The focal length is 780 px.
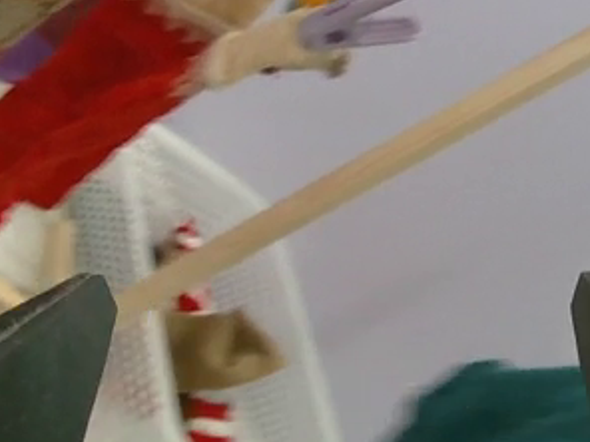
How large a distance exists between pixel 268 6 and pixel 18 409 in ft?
1.173

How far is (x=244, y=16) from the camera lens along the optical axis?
0.430 m

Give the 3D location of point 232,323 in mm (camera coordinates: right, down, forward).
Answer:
(-55, 93, 725)

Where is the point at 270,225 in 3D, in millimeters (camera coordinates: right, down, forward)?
(-16, 3, 555)

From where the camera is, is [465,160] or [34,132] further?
[465,160]

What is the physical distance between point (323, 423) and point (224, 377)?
0.483 ft

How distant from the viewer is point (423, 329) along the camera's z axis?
0.848 m

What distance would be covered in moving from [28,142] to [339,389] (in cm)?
53.4

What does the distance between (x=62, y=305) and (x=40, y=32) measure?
15.40 inches

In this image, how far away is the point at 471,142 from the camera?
0.849m

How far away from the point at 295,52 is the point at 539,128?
51.1 cm

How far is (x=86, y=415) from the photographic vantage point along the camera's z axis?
0.143 meters

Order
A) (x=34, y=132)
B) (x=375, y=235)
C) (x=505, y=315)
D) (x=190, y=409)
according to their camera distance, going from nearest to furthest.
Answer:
1. (x=34, y=132)
2. (x=190, y=409)
3. (x=505, y=315)
4. (x=375, y=235)

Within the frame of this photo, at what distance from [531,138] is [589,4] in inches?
6.34

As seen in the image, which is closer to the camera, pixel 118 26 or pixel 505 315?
pixel 118 26

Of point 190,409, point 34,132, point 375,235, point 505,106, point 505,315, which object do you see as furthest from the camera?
point 375,235

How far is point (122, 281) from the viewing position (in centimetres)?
64.5

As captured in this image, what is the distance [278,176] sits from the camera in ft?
3.130

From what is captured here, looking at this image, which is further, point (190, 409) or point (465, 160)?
point (465, 160)

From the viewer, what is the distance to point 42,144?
1.418 feet

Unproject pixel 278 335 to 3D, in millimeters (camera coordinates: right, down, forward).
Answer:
(-16, 122, 845)

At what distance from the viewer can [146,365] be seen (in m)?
0.596

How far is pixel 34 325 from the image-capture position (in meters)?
0.122
